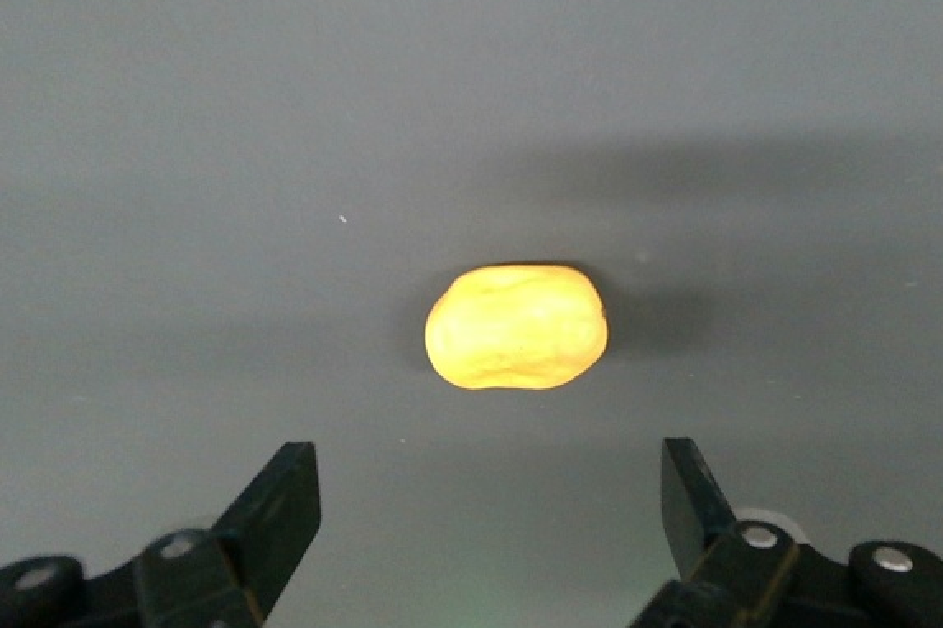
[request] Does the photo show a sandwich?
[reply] Nope
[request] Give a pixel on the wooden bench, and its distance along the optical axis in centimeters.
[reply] Not in frame
